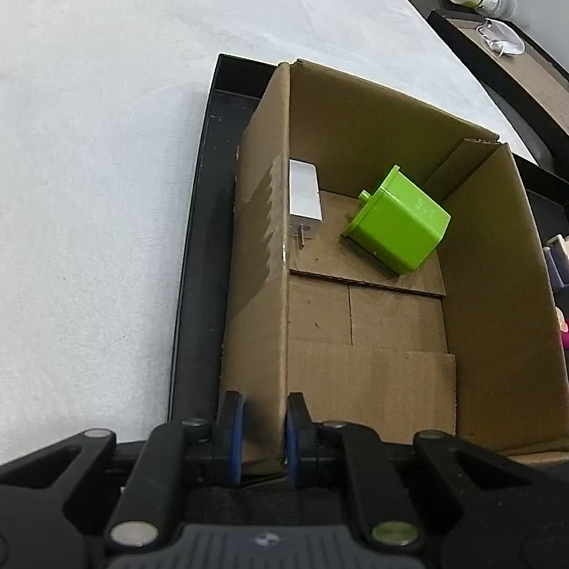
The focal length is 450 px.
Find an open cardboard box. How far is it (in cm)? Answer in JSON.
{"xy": [491, 281], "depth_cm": 24.8}
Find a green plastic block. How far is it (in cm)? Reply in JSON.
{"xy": [399, 228], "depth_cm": 25.5}
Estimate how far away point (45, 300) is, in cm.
22.3
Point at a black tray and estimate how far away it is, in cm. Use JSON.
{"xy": [192, 256], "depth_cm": 25.9}
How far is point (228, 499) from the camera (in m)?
0.207
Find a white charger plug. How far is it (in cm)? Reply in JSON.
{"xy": [303, 192], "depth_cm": 26.7}
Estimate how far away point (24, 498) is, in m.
0.061
